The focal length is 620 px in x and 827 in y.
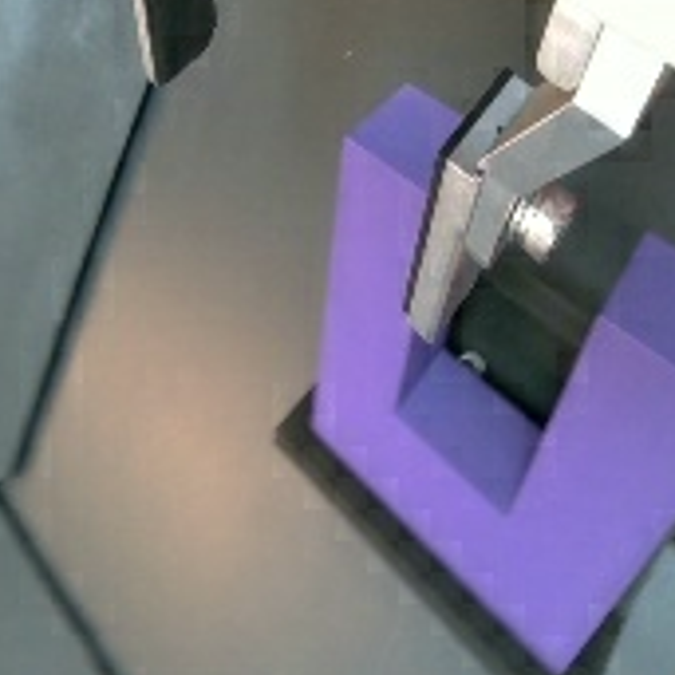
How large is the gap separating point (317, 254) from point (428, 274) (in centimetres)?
14.9

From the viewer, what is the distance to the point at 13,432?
13.14 inches

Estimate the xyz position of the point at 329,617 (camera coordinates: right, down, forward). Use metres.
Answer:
(-0.004, 0.089, 0.267)

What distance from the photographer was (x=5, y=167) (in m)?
0.296

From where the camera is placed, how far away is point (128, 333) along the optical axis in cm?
31.5

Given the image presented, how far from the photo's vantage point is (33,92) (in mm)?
290

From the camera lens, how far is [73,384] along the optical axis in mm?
331

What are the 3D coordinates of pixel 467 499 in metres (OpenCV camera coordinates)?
(0.039, 0.037, 0.196)

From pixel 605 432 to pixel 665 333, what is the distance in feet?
0.073

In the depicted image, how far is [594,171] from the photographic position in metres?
0.229

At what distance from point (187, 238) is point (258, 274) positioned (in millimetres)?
44

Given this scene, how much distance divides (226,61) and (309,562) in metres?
0.180

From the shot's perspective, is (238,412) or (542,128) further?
(238,412)

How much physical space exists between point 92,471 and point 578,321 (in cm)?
25.1

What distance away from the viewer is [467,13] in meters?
0.247

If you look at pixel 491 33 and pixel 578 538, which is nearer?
pixel 578 538

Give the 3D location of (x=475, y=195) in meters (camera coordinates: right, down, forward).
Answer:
(0.024, -0.019, 0.111)

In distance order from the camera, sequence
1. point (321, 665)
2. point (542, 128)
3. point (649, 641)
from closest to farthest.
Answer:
point (542, 128)
point (649, 641)
point (321, 665)

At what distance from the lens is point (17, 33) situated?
281 mm

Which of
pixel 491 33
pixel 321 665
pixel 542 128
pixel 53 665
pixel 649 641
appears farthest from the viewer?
pixel 53 665

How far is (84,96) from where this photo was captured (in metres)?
0.297

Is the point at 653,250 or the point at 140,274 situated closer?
the point at 653,250
